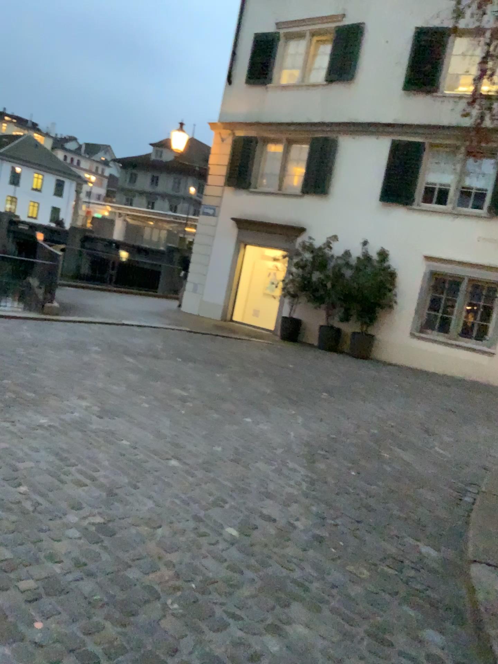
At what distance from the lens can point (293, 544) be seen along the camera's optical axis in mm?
2865

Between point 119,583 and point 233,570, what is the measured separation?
0.52 m

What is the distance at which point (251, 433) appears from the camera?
492cm

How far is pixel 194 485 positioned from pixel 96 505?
715 mm

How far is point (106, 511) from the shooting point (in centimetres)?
287

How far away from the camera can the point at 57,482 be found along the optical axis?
10.2 feet

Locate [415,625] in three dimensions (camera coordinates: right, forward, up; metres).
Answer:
(0.70, 2.31, -1.25)

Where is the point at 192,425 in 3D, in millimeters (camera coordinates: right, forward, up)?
(-488, 4820, -875)

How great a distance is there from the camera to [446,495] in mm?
4293

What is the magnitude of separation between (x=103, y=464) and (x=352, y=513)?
1.60 metres

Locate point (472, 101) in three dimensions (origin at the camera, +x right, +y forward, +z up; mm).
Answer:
(1322, 3273, 1320)

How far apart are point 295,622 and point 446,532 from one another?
5.68 feet

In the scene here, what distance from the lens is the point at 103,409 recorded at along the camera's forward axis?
15.8 feet

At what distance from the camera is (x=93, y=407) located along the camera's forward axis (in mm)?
4867

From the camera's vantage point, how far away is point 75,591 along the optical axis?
2137mm

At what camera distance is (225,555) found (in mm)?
2625

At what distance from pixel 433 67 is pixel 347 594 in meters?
2.83
